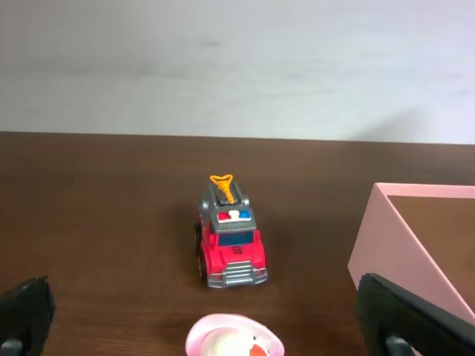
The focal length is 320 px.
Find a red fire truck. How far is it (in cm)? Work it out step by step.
Position in the image: (229, 245)
Endpoints: (219, 177), (234, 285)
Size in the image = sqrt((234 - 219)^2 + (285 - 177)^2) = 109 px
Actual size ≈ 10.7 cm
Depth = focal length * actual size / size in the image = 320 * 10.7 / 109 = 31.4 cm
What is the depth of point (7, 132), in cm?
64.6
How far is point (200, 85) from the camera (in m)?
0.58
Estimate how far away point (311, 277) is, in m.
0.32
